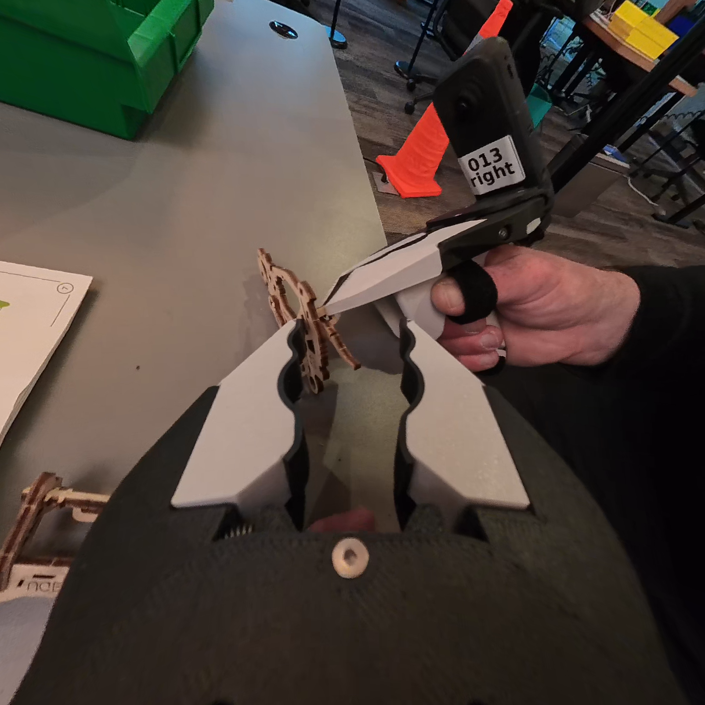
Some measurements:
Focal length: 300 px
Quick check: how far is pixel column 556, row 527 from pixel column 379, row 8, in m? 4.544 meters
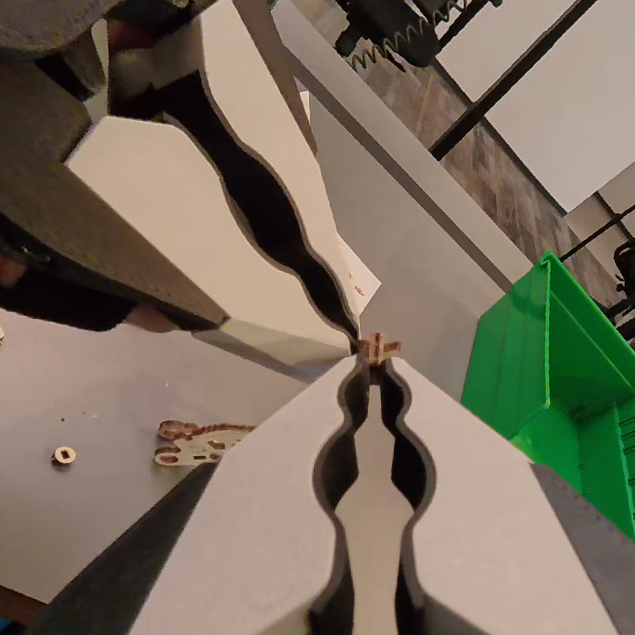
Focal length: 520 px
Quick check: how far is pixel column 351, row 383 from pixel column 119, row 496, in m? 0.156 meters
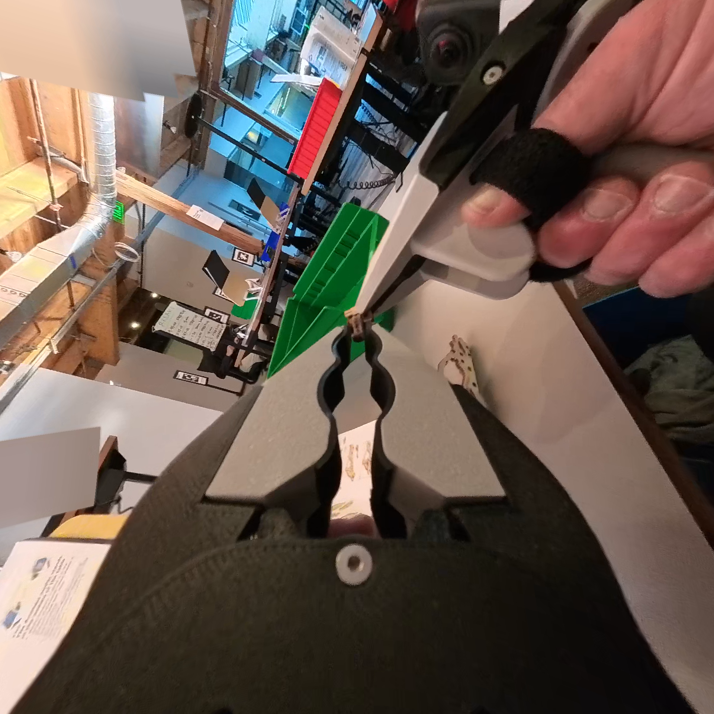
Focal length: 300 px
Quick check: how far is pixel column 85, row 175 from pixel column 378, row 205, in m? 3.686 meters
